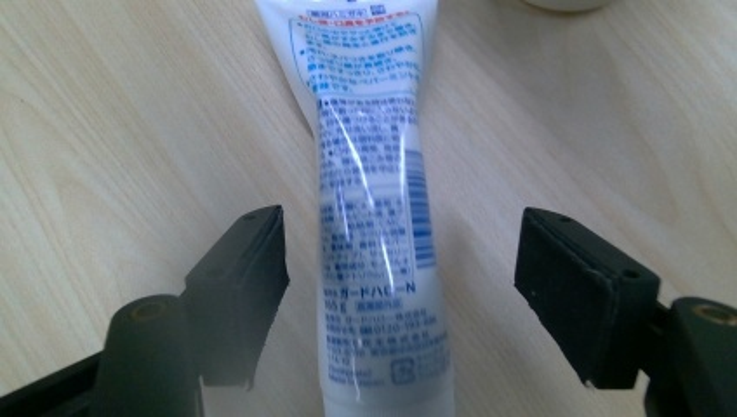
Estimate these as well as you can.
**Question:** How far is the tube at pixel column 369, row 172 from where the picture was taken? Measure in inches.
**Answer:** Estimated at 3.9 inches.

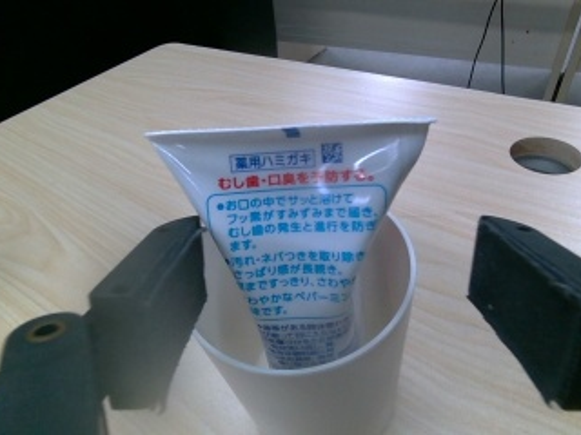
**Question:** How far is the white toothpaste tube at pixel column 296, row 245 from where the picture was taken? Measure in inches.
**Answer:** Estimated at 3.6 inches.

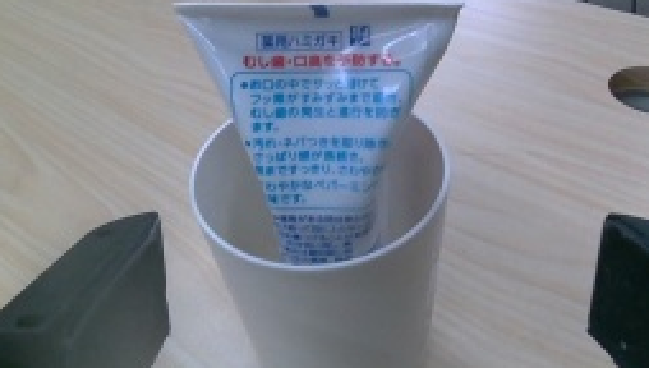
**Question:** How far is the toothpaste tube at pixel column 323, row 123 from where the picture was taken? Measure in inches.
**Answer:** Estimated at 5.0 inches.

